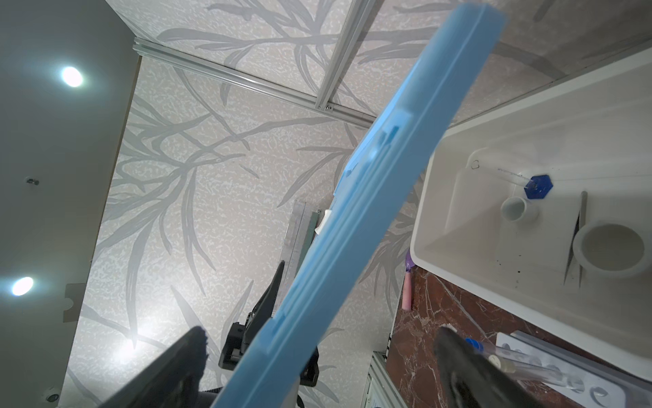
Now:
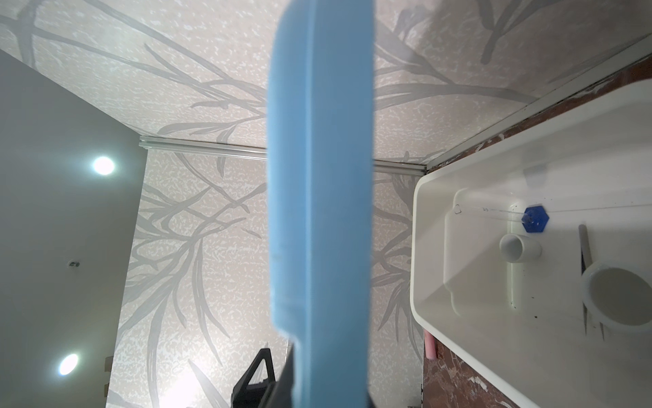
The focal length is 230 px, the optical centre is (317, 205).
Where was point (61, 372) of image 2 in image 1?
[14, 293]
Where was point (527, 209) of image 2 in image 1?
[533, 177]
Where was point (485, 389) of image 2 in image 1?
[456, 331]
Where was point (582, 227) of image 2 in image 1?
[584, 193]
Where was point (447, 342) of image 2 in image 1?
[448, 276]
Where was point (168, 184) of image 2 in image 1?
[164, 101]
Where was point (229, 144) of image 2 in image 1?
[237, 70]
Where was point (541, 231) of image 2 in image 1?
[542, 197]
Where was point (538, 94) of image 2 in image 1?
[568, 70]
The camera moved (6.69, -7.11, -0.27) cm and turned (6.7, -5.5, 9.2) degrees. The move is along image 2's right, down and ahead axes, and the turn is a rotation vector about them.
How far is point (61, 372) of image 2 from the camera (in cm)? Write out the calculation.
Match in image 1: (14, 293)
Lens distortion: small, but non-square pixels can throw off triangulation
Depth by eye ~ 165.6 cm
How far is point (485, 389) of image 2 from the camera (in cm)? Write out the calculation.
Match in image 1: (456, 331)
Lens distortion: small, but non-square pixels can throw off triangulation
Depth by eye ~ 44.9 cm
